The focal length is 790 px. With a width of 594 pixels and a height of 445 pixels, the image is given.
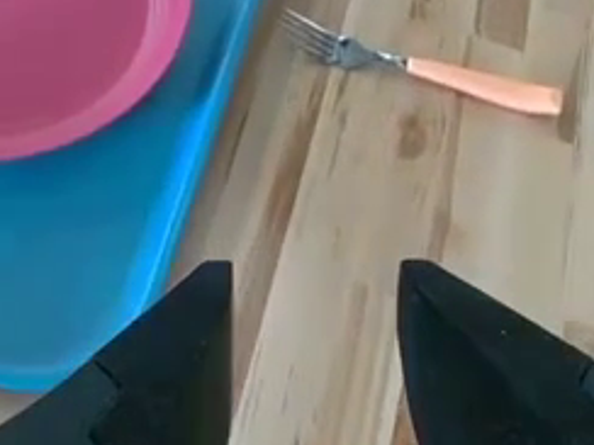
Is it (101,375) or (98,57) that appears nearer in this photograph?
(101,375)

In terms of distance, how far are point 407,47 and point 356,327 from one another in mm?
209

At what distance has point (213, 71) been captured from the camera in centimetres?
50.9

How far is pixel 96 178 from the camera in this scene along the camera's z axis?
472mm

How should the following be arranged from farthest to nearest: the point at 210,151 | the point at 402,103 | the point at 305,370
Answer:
the point at 402,103 → the point at 210,151 → the point at 305,370

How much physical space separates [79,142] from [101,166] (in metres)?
0.02

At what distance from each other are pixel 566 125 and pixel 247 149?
0.765 ft

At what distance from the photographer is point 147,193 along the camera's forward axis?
1.558 feet

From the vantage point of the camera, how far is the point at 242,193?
49.2 cm

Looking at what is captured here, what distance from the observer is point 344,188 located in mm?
510

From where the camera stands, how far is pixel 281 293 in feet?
1.56

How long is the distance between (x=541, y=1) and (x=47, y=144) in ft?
1.28

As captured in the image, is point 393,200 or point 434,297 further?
point 393,200

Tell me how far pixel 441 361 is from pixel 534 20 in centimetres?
55.8

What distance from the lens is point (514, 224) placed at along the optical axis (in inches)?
20.79

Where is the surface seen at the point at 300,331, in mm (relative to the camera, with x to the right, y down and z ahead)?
(1, 64, 470)

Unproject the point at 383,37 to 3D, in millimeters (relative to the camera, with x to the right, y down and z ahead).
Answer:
(61, -132, 559)

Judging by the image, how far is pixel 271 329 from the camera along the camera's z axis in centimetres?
46.7

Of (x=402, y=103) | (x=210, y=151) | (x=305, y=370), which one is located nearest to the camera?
(x=305, y=370)

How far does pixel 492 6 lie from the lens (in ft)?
1.95

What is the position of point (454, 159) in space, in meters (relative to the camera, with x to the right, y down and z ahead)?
(0.105, -0.043, 0.536)

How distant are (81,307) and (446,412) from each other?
0.38 metres

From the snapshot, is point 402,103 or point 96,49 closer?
point 96,49
